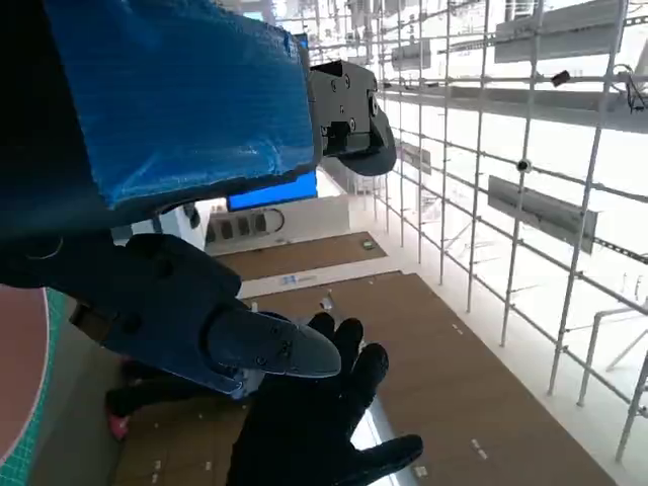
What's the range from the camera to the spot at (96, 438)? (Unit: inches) 83.8in
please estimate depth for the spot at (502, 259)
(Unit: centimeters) 368.1cm
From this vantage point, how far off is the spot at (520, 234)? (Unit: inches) 134.3in
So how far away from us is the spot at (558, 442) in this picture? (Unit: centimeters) 233.2cm
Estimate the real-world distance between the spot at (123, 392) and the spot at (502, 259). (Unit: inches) 127.6in
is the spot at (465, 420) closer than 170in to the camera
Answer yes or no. yes
